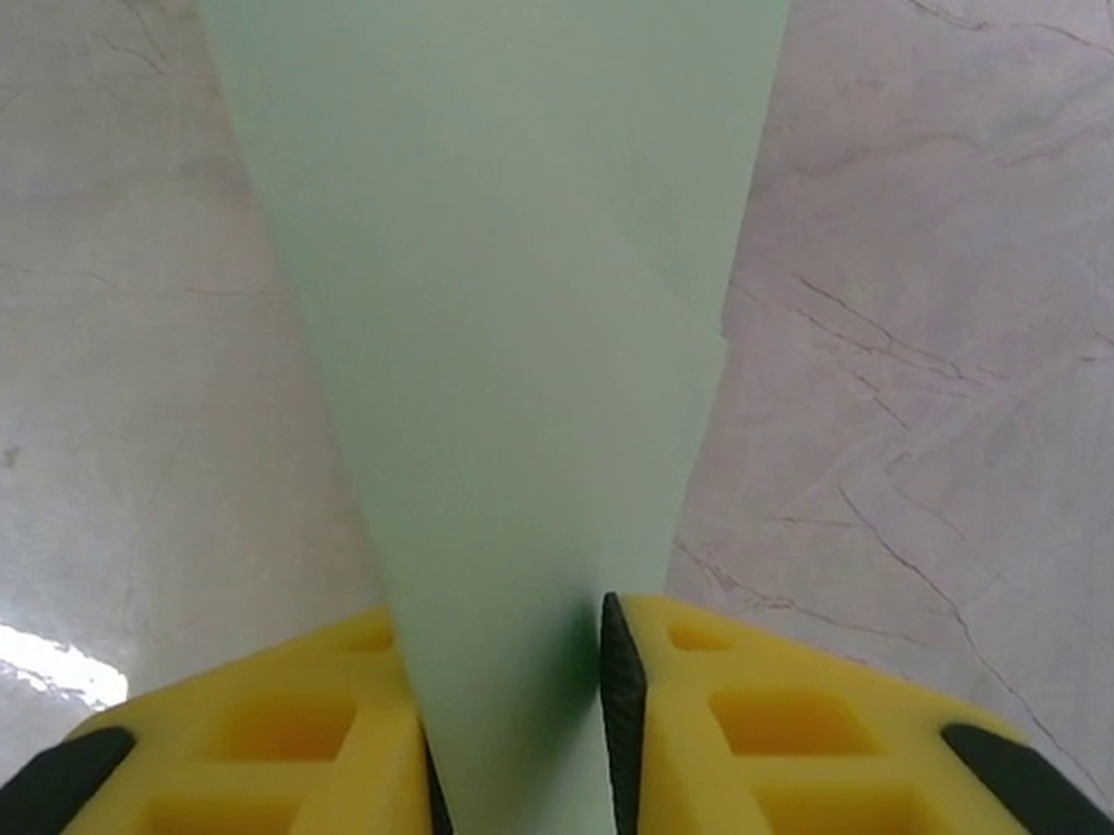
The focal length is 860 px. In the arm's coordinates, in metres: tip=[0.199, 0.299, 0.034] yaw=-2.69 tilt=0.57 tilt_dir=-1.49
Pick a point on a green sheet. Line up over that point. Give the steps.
Green sheet: pixel (494, 9)
Spot straight below the gripper: (534, 638)
Gap right in the picture ≈ 0.001 m
Gap up in the picture ≈ 0.080 m
Picture right, in the arm's axes = (cos(yaw), sin(yaw)) = (cos(-2.69), sin(-2.69)) = (-0.900, -0.436)
Picture up, in the arm's axes = (-sin(yaw), cos(yaw)) = (0.436, -0.900)
Move = gap right × picture right + gap up × picture up = 0.001 × (-0.900, -0.436) + 0.080 × (0.436, -0.900) = (0.034, -0.072) m
Goal = tip + move = (0.199, 0.299) + (0.034, -0.072) = (0.233, 0.227) m
Distance to move = √(0.034² + (-0.072)²) = 0.080 m
Already lined up (within 0.02 m)? 0.080 ≥ 0.02, so no
